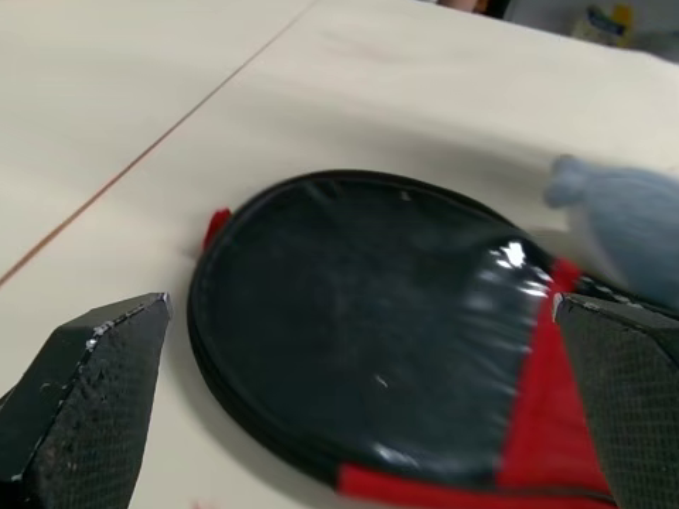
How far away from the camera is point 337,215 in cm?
30.2

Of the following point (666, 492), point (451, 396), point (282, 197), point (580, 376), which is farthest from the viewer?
point (282, 197)

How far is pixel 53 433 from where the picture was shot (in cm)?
5.9

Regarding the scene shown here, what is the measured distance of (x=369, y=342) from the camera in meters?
0.241

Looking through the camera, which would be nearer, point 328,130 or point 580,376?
point 580,376

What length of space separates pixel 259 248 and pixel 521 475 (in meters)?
0.151

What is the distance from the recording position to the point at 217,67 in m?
0.434

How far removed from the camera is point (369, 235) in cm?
29.4

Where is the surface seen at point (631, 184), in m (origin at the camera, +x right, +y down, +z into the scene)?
(0.150, -0.036, 0.293)

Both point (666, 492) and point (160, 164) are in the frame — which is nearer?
point (666, 492)

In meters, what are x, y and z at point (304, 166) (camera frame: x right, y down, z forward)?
(-0.022, -0.055, 0.351)

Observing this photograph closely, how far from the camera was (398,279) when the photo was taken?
0.897 ft

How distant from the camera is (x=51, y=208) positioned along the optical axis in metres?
0.282

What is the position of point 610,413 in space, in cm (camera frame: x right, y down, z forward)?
(4.1, 2.4, 8.6)

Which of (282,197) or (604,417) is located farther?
(282,197)

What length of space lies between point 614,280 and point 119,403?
277 millimetres

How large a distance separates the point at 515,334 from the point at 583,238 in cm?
8.1

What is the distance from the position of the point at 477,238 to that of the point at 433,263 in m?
0.032

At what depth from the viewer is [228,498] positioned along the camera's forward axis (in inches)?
7.48

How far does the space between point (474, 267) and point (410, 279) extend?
1.44 inches

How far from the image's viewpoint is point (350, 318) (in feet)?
0.814

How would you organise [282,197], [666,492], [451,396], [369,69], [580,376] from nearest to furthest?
[666,492]
[580,376]
[451,396]
[282,197]
[369,69]

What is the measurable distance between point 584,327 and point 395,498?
0.123 meters
